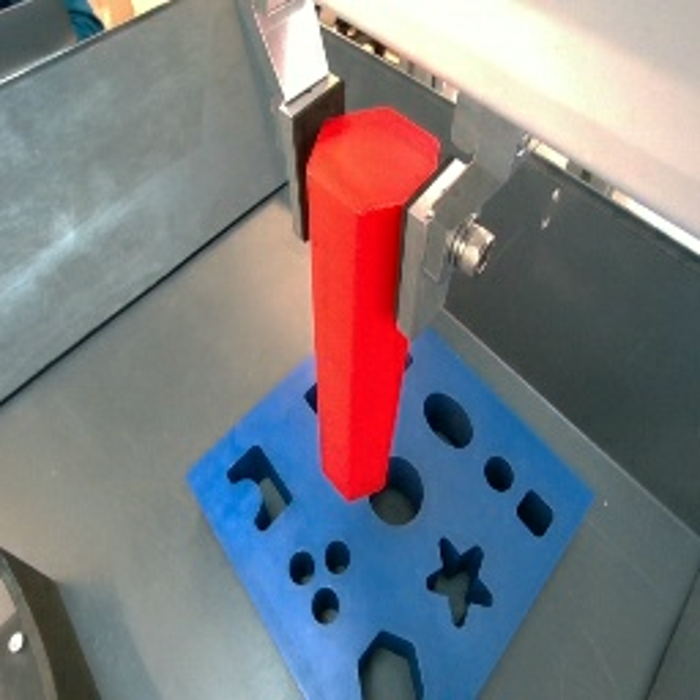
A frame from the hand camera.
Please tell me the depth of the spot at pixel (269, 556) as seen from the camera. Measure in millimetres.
312 mm
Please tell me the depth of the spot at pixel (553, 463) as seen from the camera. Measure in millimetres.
339 mm
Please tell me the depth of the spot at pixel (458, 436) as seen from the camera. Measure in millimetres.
387 mm
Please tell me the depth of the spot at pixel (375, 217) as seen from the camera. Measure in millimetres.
113 mm
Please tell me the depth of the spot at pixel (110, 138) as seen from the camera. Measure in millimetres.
476 mm
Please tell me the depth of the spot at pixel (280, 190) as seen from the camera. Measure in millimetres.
584 mm
